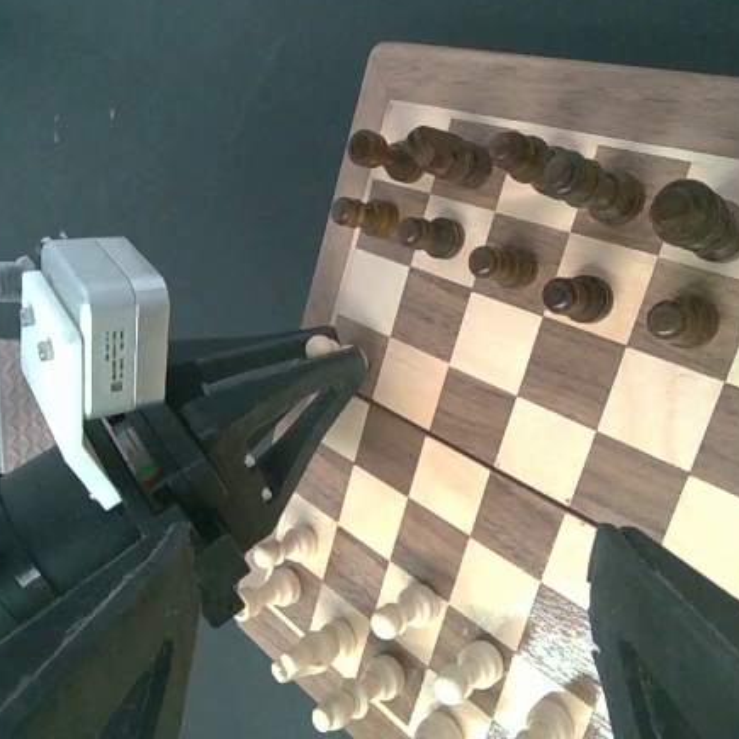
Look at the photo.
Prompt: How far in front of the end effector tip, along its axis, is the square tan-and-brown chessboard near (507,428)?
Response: Roughly 5.1 in

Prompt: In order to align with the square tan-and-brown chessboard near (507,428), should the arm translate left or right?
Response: Right

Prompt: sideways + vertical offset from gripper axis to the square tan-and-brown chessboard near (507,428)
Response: 1.7 in right, 2.5 in down

